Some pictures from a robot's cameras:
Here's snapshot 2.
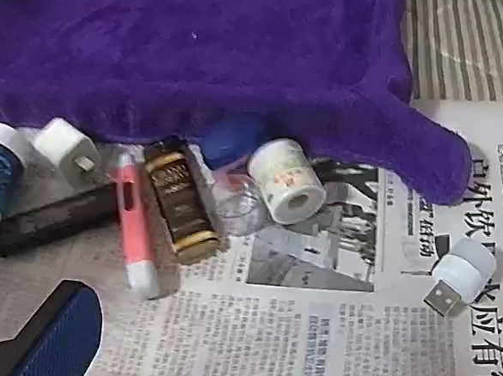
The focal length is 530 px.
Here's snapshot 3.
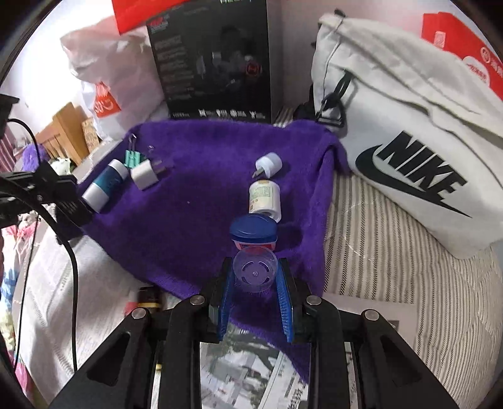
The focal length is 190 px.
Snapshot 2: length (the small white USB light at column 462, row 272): 37 mm
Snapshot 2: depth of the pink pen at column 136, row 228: 246 mm
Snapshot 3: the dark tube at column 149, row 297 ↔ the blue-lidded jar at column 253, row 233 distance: 108 mm
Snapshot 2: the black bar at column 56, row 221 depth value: 252 mm
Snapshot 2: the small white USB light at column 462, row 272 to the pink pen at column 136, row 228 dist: 155 mm
